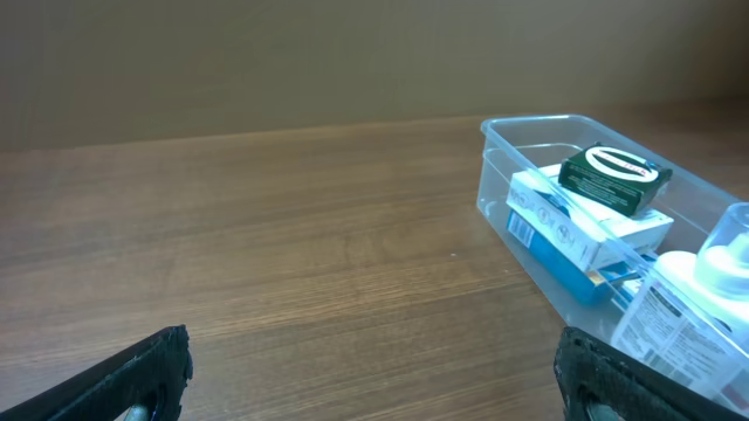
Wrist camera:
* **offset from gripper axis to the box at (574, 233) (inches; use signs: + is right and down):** (+6, +3)
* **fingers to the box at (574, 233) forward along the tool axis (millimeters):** 196
